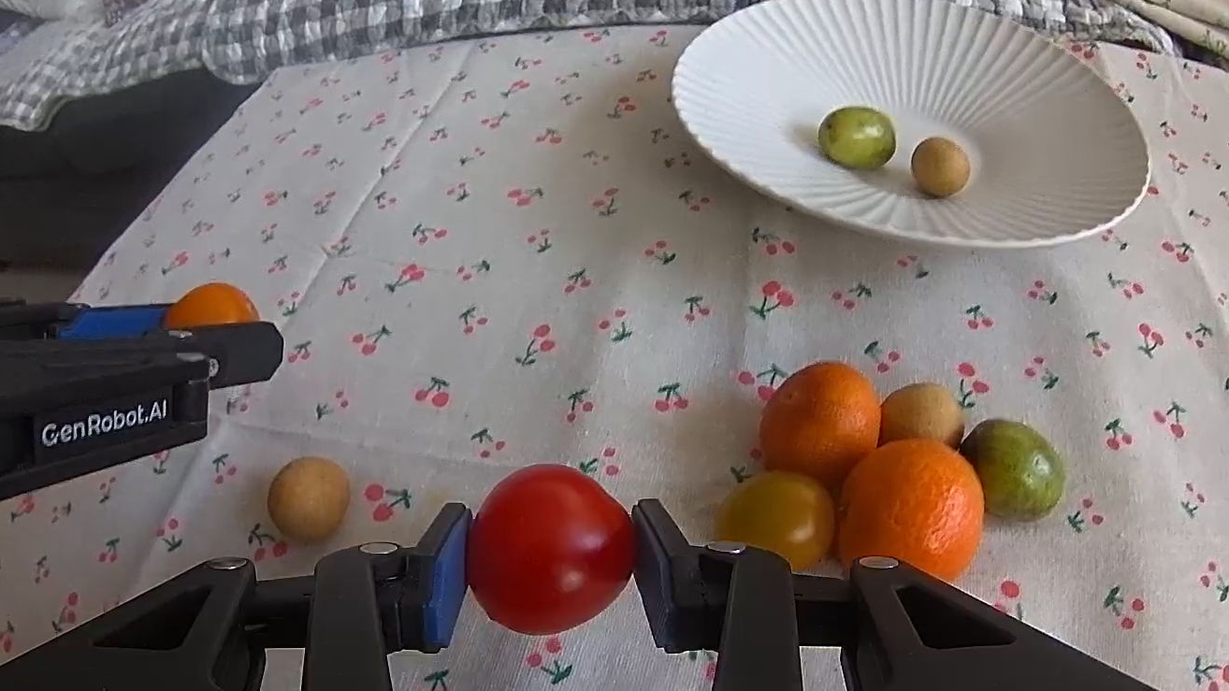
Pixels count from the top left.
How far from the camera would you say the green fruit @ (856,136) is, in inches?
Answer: 10.1 in
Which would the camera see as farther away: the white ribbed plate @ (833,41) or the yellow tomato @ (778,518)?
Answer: The white ribbed plate
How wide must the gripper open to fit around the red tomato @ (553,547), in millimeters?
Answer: 32 mm
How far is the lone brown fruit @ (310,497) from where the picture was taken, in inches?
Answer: 8.2 in
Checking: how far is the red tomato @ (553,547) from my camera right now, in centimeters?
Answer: 12.1 cm
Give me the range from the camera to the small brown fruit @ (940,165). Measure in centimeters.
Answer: 24.1 cm
